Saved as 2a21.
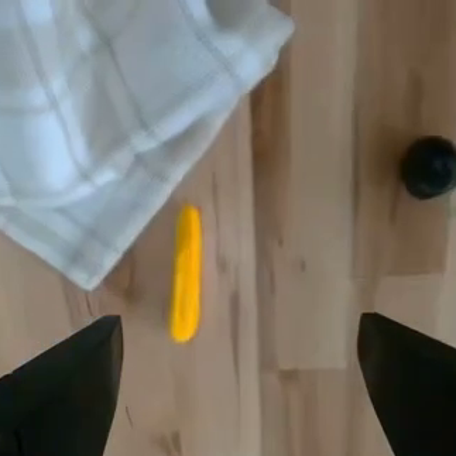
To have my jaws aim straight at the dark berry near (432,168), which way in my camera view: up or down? Up.
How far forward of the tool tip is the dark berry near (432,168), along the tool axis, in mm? 87 millimetres.
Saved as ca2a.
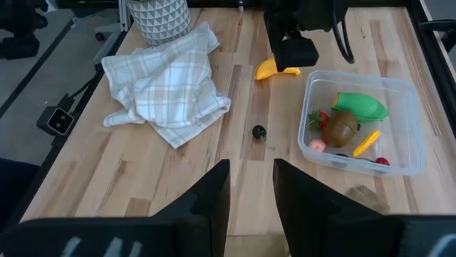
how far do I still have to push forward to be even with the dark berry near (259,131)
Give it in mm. 296 millimetres.
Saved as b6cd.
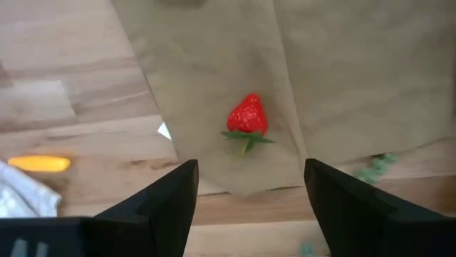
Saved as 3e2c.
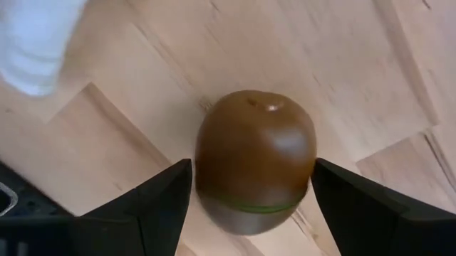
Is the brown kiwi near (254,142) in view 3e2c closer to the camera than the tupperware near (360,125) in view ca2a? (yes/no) Yes.
